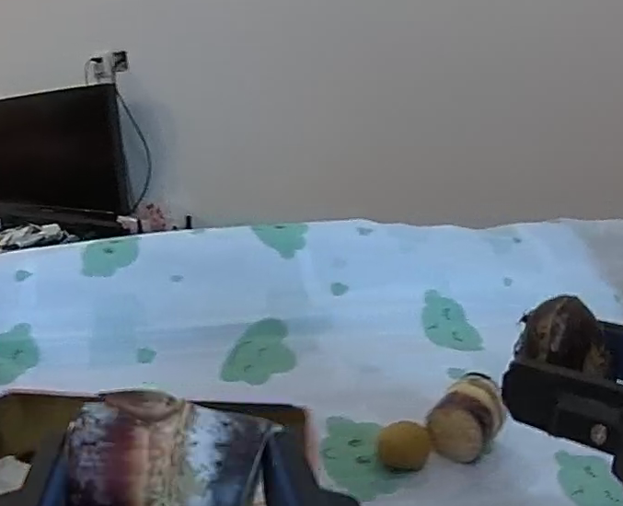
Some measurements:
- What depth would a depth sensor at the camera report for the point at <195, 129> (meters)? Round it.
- It's about 1.7 m away.
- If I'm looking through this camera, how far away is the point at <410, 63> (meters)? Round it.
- Estimated at 1.4 m.
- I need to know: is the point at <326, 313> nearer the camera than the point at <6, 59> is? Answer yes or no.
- Yes.
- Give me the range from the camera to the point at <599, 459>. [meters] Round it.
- I'd say 0.3 m.
